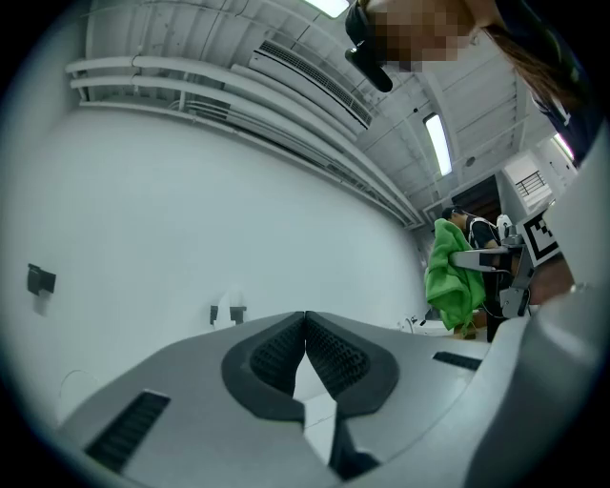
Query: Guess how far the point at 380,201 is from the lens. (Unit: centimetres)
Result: 263.8
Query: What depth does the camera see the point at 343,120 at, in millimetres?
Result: 1346
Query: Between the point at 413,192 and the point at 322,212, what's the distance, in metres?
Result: 2.807
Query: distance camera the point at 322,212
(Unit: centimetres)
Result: 164.0
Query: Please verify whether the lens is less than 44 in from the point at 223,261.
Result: yes
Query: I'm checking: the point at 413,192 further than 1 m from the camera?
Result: yes
